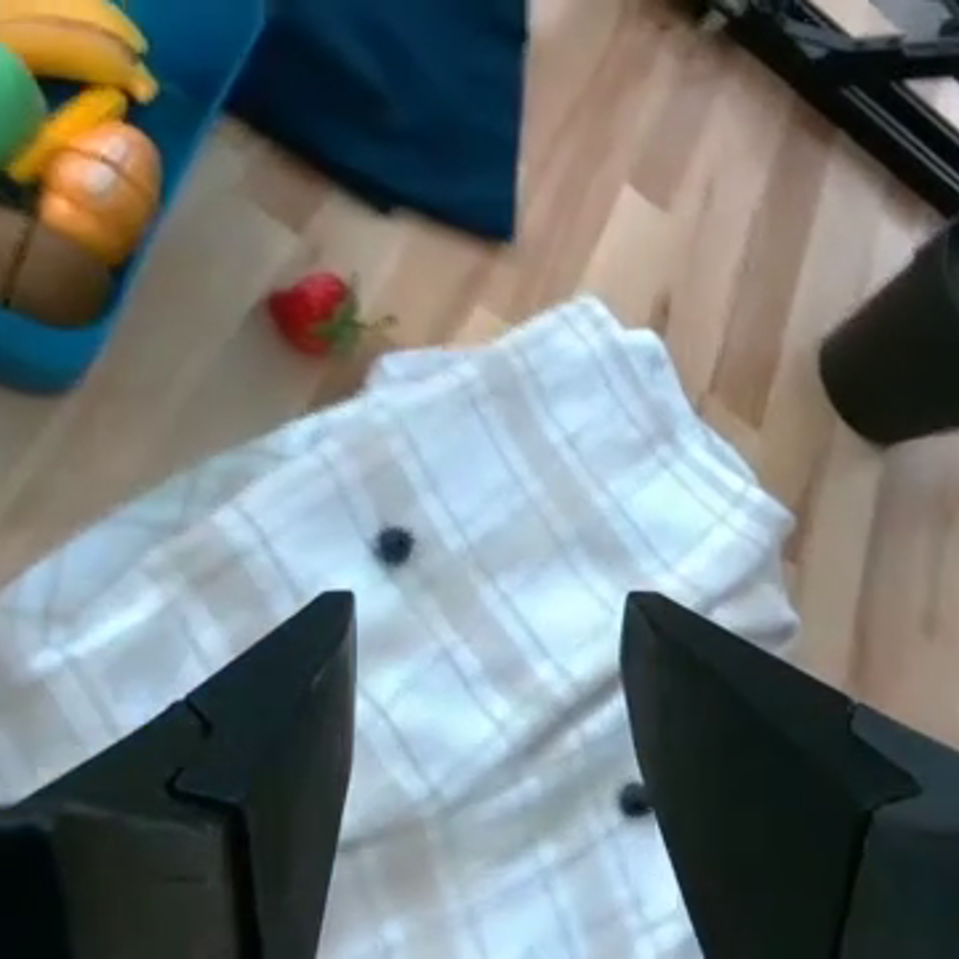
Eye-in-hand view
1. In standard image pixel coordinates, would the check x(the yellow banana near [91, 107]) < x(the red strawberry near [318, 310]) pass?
yes
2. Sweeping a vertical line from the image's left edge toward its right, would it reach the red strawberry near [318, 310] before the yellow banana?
no
